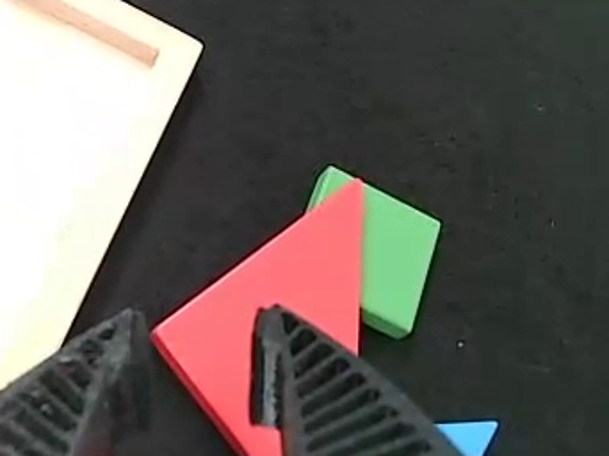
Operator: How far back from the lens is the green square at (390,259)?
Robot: around 8.0 inches
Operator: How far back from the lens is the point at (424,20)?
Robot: around 10.5 inches
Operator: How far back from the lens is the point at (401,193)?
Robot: around 9.2 inches
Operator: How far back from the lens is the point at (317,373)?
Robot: around 4.5 inches
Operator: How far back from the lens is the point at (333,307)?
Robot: around 7.4 inches
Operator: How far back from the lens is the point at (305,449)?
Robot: around 4.0 inches
